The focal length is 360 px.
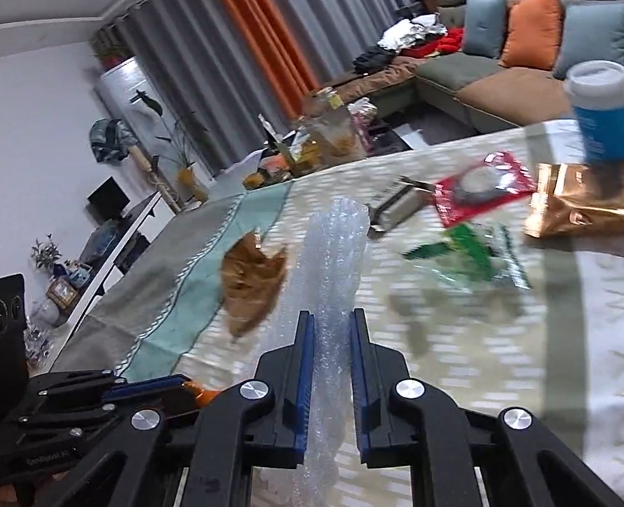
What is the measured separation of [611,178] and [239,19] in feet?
12.305

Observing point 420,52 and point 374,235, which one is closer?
point 374,235

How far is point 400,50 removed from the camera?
2.433m

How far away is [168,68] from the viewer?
10.530 ft

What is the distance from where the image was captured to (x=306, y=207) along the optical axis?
37.6 centimetres

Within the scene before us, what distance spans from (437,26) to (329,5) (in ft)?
4.274

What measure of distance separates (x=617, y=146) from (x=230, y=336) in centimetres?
33.4

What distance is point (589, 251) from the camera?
0.533ft

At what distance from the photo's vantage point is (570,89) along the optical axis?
7.18 inches

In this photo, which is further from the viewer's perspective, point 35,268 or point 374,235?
point 35,268

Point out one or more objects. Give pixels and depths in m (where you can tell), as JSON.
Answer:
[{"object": "white lid", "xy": [600, 85], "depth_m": 0.158}, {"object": "copper snack bag", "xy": [600, 204], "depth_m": 0.163}, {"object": "red packet", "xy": [484, 186], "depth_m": 0.254}, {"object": "silver packet", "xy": [401, 204], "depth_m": 0.283}, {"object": "white foam net sleeve", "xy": [335, 250]}, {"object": "green wrapper", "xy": [473, 256], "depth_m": 0.186}]

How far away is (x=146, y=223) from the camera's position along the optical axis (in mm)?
2641

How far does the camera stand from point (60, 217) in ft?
7.085

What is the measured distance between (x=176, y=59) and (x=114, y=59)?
69.6cm

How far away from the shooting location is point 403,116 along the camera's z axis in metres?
2.319

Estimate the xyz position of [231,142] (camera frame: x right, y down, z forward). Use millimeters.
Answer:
(-891, -1209, 3702)

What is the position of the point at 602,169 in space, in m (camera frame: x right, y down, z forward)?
(0.209, -0.058, 0.186)

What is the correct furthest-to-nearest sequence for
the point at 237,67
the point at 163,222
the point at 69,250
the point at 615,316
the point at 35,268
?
the point at 237,67 → the point at 163,222 → the point at 69,250 → the point at 35,268 → the point at 615,316
